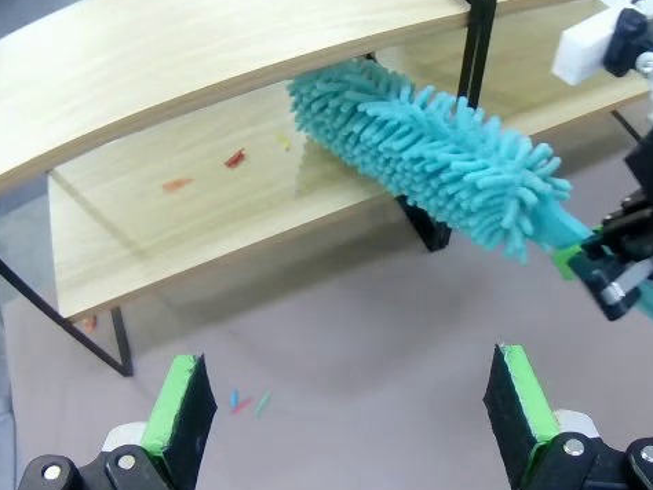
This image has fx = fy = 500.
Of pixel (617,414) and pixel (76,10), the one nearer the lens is pixel (76,10).
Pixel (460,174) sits 0.340 m from the camera.
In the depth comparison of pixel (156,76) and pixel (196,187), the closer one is pixel (156,76).
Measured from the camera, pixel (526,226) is 0.327 m away.
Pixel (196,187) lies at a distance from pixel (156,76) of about 0.188 m.
